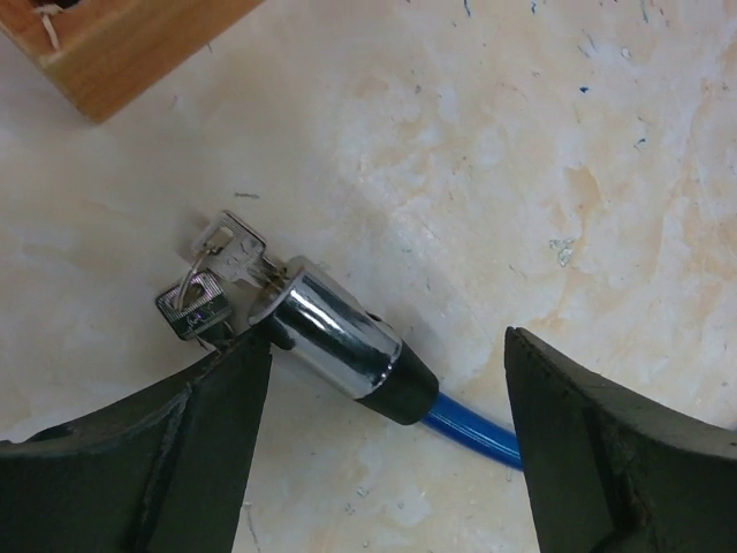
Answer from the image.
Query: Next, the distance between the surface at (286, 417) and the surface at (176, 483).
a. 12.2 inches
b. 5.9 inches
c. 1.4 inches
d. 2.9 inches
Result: d
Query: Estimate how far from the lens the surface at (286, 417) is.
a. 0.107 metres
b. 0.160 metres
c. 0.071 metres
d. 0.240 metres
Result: b
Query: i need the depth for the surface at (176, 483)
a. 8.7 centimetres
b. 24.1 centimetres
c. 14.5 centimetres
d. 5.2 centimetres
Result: a
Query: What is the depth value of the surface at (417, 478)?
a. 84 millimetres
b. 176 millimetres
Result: b
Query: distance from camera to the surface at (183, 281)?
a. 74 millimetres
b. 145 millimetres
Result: b
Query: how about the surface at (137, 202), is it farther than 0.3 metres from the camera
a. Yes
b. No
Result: b
